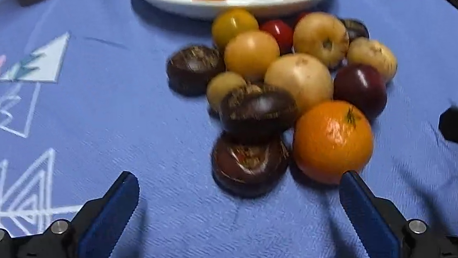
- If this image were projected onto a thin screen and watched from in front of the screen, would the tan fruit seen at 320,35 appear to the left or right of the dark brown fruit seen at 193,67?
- Right.
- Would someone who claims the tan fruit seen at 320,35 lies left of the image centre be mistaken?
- Yes.
